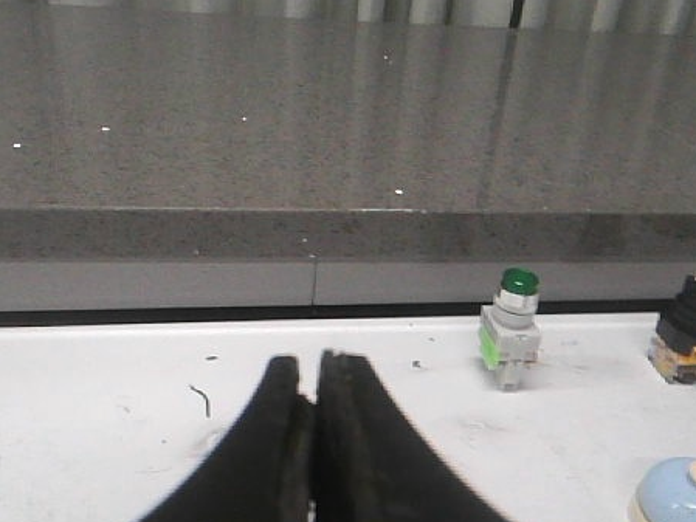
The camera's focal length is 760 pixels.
Measured from the camera, the closer of the surface at (496,313) and the surface at (616,327) is the surface at (496,313).
In the real scene, the surface at (496,313) and the surface at (337,493) are separated by 43 centimeters, point to point.
Subtracting the depth of the surface at (374,480) from that of the surface at (236,200) gives 46 centimeters.
